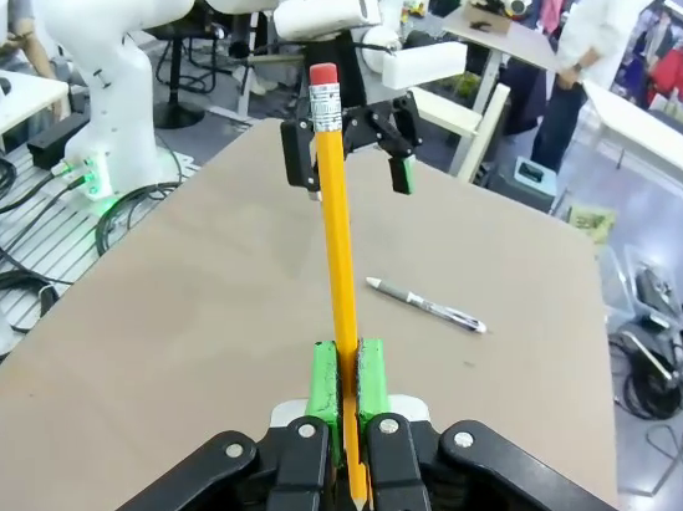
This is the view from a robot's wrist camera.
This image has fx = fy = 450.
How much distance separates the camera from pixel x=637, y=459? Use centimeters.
130.8cm

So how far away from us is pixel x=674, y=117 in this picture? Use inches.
158.0in

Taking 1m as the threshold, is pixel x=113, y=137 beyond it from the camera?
No

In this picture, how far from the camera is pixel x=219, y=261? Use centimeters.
47.6cm

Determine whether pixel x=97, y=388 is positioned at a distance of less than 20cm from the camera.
No

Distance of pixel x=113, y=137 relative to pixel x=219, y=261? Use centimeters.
35.8cm

